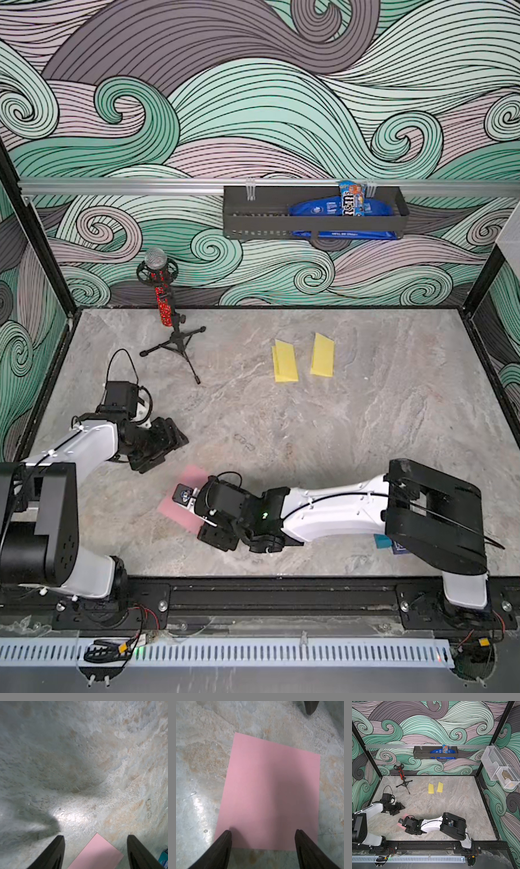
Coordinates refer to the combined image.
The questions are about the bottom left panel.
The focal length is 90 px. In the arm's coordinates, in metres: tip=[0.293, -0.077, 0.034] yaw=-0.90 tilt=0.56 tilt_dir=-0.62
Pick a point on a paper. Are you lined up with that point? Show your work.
Paper: pixel (96, 852)
Spot straight below the gripper: (83, 822)
Offset right in the picture ≈ 0.022 m
Offset up in the picture ≈ -0.066 m
Picture right, in the arm's axes = (cos(yaw), sin(yaw)) = (cos(-0.90), sin(-0.90)) = (0.622, -0.783)
Picture up, in the arm's axes = (-sin(yaw), cos(yaw)) = (0.783, 0.622)
Move = offset right · picture right + offset up · picture up = 0.022 · (0.622, -0.783) + (-0.066) · (0.783, 0.622) = (-0.038, -0.058) m
Goal = tip + move = (0.293, -0.077) + (-0.038, -0.058) = (0.255, -0.135) m
Distance to move = √((-0.038)² + (-0.058)²) = 0.069 m
Lined up (within 0.02 m)? 0.069 ≥ 0.02, so no
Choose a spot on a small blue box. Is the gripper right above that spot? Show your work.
Small blue box: pixel (166, 856)
Spot straight below the gripper: (83, 822)
Offset right in the picture ≈ 0.338 m
Offset up in the picture ≈ -0.284 m
Picture right, in the arm's axes = (cos(yaw), sin(yaw)) = (cos(-0.90), sin(-0.90)) = (0.622, -0.783)
Picture up, in the arm's axes = (-sin(yaw), cos(yaw)) = (0.783, 0.622)
Move = offset right · picture right + offset up · picture up = 0.338 · (0.622, -0.783) + (-0.284) · (0.783, 0.622) = (-0.012, -0.441) m
Goal = tip + move = (0.293, -0.077) + (-0.012, -0.441) = (0.281, -0.518) m
Distance to move = √((-0.012)² + (-0.441)²) = 0.441 m
Lined up (within 0.02 m)? 0.441 ≥ 0.02, so no
